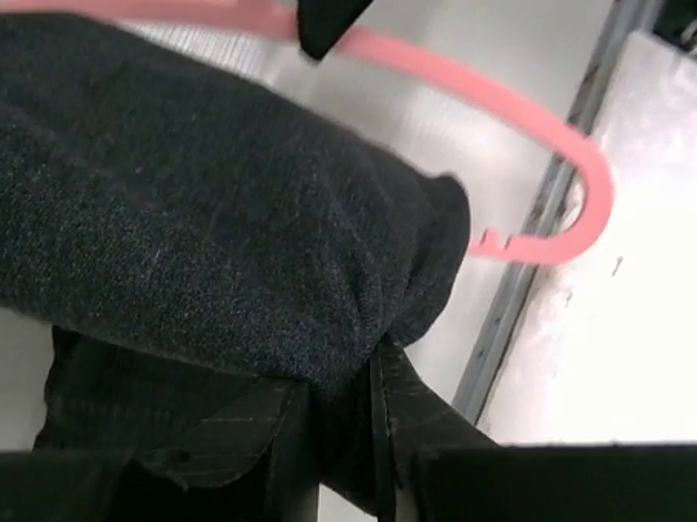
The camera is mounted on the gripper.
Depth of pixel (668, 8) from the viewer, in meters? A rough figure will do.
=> 0.45 meters
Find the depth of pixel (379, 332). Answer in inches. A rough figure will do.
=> 5 inches
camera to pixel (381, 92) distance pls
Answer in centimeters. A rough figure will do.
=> 42 centimeters
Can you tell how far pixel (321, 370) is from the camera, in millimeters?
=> 123 millimeters
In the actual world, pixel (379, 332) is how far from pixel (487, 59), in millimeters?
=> 347 millimeters
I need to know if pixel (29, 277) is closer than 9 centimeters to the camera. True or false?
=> False
